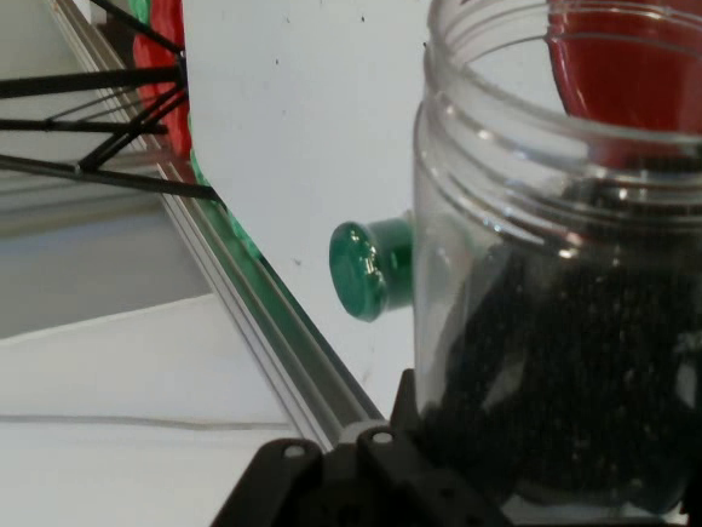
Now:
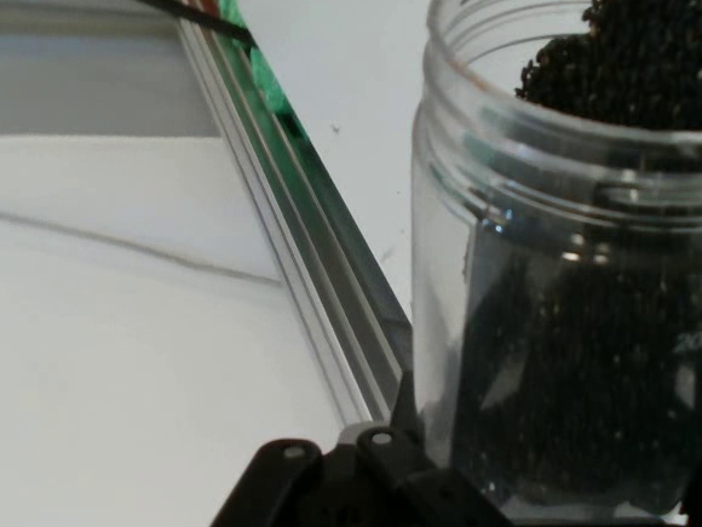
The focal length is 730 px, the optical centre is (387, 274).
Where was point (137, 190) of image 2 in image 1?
[135, 363]
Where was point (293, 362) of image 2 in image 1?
hidden
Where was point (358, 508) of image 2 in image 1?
moved
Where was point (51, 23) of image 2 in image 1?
[40, 222]
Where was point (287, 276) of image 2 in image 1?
[292, 417]
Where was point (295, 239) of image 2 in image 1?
[292, 377]
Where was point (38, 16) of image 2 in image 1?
[27, 219]
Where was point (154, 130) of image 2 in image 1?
[147, 300]
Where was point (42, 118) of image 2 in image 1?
[38, 313]
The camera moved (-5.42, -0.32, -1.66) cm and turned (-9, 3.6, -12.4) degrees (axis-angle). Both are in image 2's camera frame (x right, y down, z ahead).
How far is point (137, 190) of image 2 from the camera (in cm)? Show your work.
Same point in image 1: (135, 363)
Lens distortion: small
Without the rotation = (135, 363) rotated by (9, -3.6, 12.4) degrees = (82, 187)
Parallax in x = 82 − 137 = -55 px
Pixels from centre = 82 − 387 = -305 px
Depth = (focal length × move right − pixels from centre × move ahead) / parallax = (730 × (-5.42) − (-305) × (-1.66)) / (-55) = (-3956.6 − 506.3) / (-55) = -4462.9 / (-55) = 81.1 cm
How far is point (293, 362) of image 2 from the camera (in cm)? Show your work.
Same point in image 1: hidden, so can't triangulate
Estimated depth ≈ 71.6 cm
